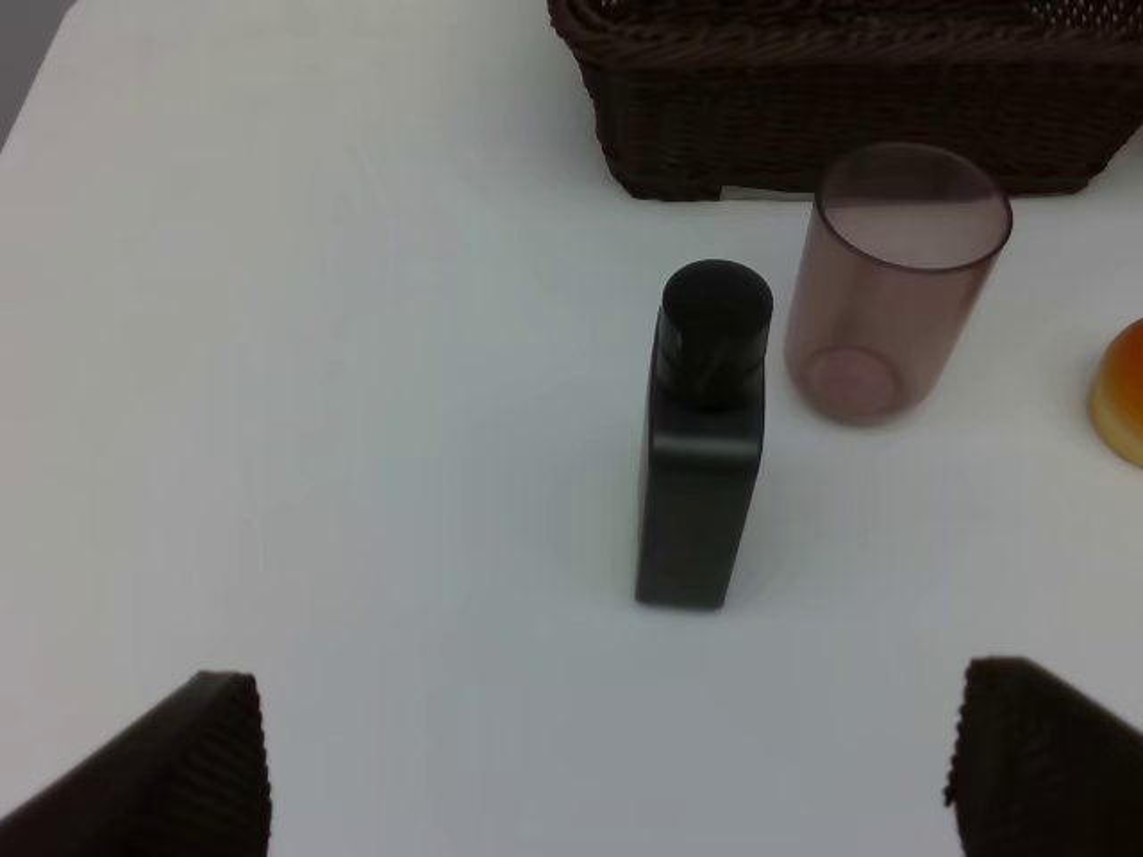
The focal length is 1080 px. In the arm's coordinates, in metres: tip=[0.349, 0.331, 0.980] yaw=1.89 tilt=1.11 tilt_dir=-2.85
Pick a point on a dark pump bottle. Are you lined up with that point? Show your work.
Dark pump bottle: at (706, 438)
Spot straight below the gripper: below the image
Error right in the image ≈ 0.041 m
Error up in the image ≈ 0.144 m
Image right, in the arm's axes = (cos(yaw), sin(yaw)) = (cos(1.89), sin(1.89)) = (-0.314, 0.949)
Image up, in the arm's axes = (-sin(yaw), cos(yaw)) = (-0.949, -0.314)
Move = error right × image right + error up × image up = 0.041 × (-0.314, 0.949) + 0.144 × (-0.949, -0.314) = (-0.150, -0.006) m
New position = tip + move = (0.349, 0.331) + (-0.150, -0.006) = (0.199, 0.325) m
Distance to move = √((-0.150)² + (-0.006)²) = 0.150 m
Lined up (within 0.02 m)? 0.150 ≥ 0.02, so no
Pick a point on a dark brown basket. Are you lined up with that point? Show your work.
Dark brown basket: at (840, 91)
Spot straight below the gripper: below the image
Error right in the image ≈ 0.113 m
Error up in the image ≈ 0.335 m
Image right, in the arm's axes = (cos(yaw), sin(yaw)) = (cos(1.89), sin(1.89)) = (-0.314, 0.949)
Image up, in the arm's axes = (-sin(yaw), cos(yaw)) = (-0.949, -0.314)
Move = error right × image right + error up × image up = 0.113 × (-0.314, 0.949) + 0.335 × (-0.949, -0.314) = (-0.353, 0.002) m
New position = tip + move = (0.349, 0.331) + (-0.353, 0.002) = (-0.004, 0.333) m
Distance to move = √((-0.353)² + 0.002²) = 0.353 m
Lined up (within 0.02 m)? 0.353 ≥ 0.02, so no
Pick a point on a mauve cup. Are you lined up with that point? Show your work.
Mauve cup: at (893, 275)
Spot straight below the gripper: below the image
Error right in the image ≈ 0.110 m
Error up in the image ≈ 0.215 m
Image right, in the arm's axes = (cos(yaw), sin(yaw)) = (cos(1.89), sin(1.89)) = (-0.314, 0.949)
Image up, in the arm's axes = (-sin(yaw), cos(yaw)) = (-0.949, -0.314)
Move = error right × image right + error up × image up = 0.110 × (-0.314, 0.949) + 0.215 × (-0.949, -0.314) = (-0.239, 0.037) m
New position = tip + move = (0.349, 0.331) + (-0.239, 0.037) = (0.110, 0.368) m
Distance to move = √((-0.239)² + 0.037²) = 0.242 m
Lined up (within 0.02 m)? 0.242 ≥ 0.02, so no
